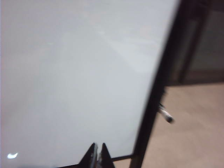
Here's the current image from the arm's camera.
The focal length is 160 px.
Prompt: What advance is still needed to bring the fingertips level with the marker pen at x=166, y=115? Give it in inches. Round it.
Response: About 9in.

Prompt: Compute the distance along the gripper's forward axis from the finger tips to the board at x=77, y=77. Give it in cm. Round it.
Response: 22cm forward.

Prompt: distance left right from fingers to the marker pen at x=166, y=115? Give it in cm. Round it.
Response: Looks like 14cm right.

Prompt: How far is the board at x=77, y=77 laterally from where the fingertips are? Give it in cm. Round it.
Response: 7cm left, approximately.

